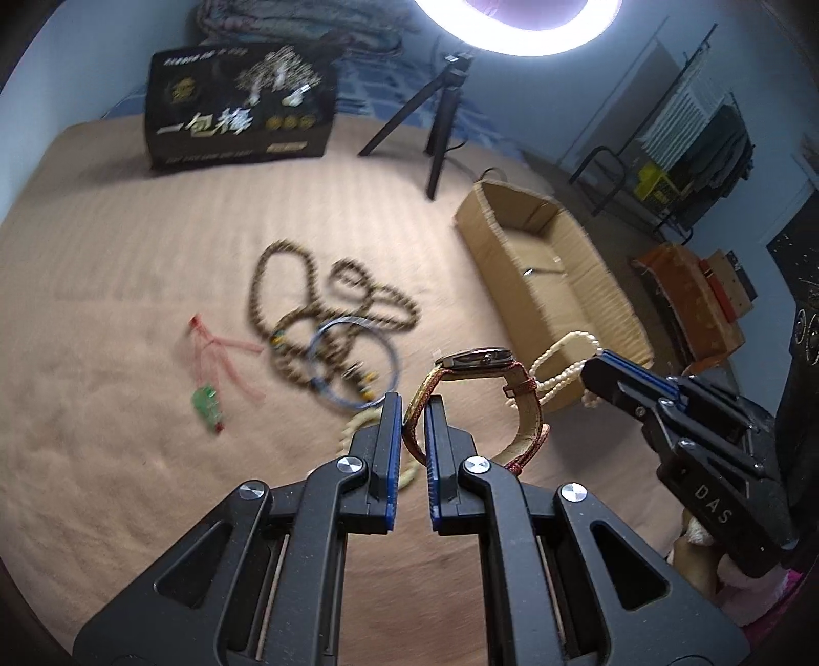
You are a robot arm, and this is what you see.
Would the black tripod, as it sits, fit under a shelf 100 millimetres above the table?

No.

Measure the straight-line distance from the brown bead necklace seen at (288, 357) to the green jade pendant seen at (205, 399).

70 millimetres.

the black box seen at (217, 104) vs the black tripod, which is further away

The black tripod.

